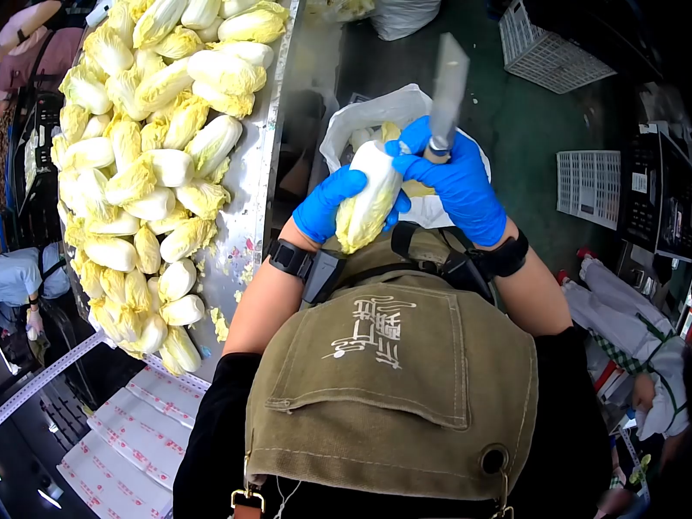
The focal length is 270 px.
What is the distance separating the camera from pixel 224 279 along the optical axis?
579 millimetres

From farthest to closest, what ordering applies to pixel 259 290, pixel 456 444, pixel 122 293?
1. pixel 122 293
2. pixel 259 290
3. pixel 456 444

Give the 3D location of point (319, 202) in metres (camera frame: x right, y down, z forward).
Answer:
(-0.029, -0.063, 0.285)

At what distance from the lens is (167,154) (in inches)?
15.99

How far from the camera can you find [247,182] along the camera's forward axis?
1.667 feet

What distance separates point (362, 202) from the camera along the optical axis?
267mm

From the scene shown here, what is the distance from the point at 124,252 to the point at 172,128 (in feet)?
0.976

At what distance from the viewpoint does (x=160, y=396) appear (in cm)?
95.0

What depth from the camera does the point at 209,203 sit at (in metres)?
0.463

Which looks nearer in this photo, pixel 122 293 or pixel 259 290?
pixel 259 290

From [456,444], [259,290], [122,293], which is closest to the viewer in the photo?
[456,444]

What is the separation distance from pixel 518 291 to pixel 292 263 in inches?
10.63

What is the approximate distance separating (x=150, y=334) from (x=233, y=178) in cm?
46.0

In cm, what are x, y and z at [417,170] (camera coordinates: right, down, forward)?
(6.7, -8.1, 23.0)

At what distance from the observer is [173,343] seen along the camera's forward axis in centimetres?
59.6

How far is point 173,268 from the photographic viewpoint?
0.538m

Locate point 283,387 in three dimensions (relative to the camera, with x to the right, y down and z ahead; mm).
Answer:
(-42, 89, 165)

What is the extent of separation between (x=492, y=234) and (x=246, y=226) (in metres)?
0.466

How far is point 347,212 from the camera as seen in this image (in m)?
0.289

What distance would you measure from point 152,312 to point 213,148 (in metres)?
0.471

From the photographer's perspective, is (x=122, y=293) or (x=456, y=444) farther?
(x=122, y=293)

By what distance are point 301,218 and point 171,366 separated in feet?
2.205
